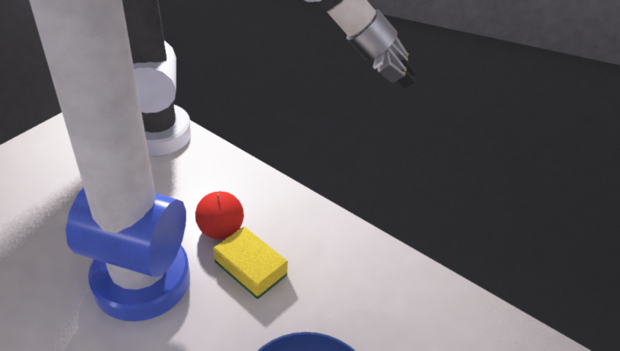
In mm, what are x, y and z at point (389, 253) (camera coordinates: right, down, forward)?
(116, 114, 827)

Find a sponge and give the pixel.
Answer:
[251, 262]

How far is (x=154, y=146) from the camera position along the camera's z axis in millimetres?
931

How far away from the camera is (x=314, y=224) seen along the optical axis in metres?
0.860

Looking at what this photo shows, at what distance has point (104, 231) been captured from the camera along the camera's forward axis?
0.643m

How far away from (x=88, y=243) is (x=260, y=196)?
30.5 centimetres

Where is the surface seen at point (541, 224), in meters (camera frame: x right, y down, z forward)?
(0.830, 0.174, 2.027)

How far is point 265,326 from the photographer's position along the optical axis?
72.8 centimetres

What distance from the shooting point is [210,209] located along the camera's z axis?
78.7 centimetres

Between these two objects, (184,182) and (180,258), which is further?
(184,182)

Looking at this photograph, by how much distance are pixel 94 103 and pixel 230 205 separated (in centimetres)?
30.7

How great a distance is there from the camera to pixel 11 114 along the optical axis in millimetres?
938

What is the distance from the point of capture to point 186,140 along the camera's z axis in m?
0.966

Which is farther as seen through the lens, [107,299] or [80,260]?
[80,260]

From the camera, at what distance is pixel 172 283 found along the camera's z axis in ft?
2.381

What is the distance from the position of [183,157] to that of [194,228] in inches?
6.34

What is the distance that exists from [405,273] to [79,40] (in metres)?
0.528

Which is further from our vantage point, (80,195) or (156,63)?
(156,63)
